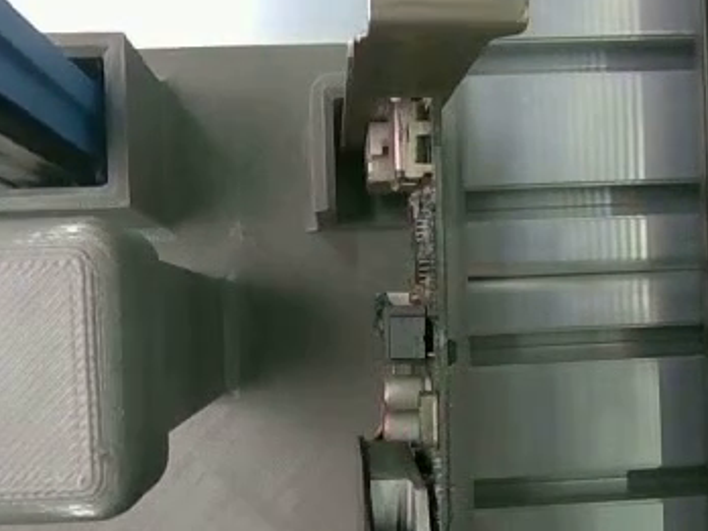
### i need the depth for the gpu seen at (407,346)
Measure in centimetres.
That's 15.0 cm.

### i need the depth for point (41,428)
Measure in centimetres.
That's 7.2 cm.

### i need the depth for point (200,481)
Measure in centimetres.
That's 21.2 cm.

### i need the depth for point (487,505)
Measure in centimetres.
That's 21.7 cm.

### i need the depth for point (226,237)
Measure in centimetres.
That's 21.6 cm.

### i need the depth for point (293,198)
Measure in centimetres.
That's 21.7 cm.

